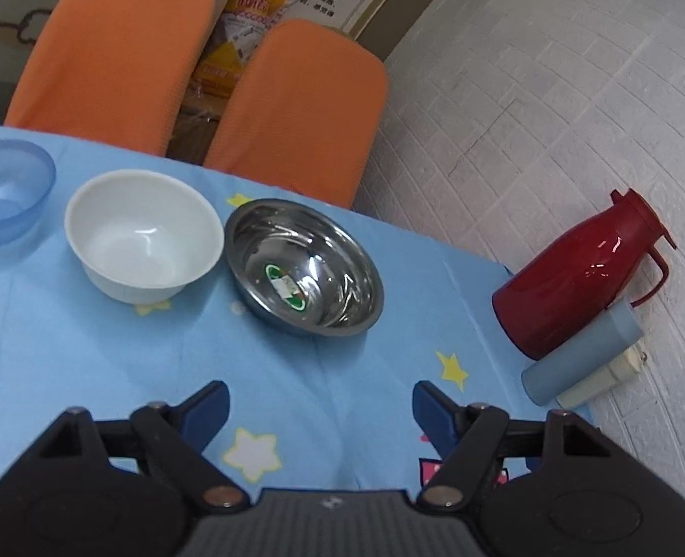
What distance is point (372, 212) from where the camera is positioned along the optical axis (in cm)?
106.9

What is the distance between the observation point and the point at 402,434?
0.291m

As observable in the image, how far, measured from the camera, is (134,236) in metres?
0.260

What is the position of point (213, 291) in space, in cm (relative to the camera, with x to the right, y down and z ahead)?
(-10.1, 0.9, 27.9)

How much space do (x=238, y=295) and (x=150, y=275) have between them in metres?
0.072

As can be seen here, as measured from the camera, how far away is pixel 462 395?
0.367 m

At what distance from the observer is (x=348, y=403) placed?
0.282 m

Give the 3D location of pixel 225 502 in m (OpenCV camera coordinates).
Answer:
(-0.021, 0.040, 0.055)

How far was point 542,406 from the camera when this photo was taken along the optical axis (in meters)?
0.446

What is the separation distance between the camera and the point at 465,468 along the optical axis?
6.9cm

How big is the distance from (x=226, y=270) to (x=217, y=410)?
19.3 centimetres

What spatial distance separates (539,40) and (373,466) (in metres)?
0.917

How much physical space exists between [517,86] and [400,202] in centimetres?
43.3

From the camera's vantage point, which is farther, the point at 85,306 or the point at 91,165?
the point at 91,165

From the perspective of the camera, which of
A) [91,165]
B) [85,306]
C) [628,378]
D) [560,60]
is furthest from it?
[560,60]

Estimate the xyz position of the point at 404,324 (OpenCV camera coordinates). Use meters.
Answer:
(0.066, 0.048, 0.390)

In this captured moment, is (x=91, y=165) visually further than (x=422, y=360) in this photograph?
No

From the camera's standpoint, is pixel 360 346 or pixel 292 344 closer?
pixel 292 344

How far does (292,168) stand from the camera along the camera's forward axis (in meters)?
0.842

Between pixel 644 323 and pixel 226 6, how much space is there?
1.208m

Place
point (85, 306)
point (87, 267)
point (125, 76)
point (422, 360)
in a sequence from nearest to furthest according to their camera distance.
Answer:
point (87, 267), point (85, 306), point (422, 360), point (125, 76)

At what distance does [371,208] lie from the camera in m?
1.074

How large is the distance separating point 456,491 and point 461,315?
1.427 ft
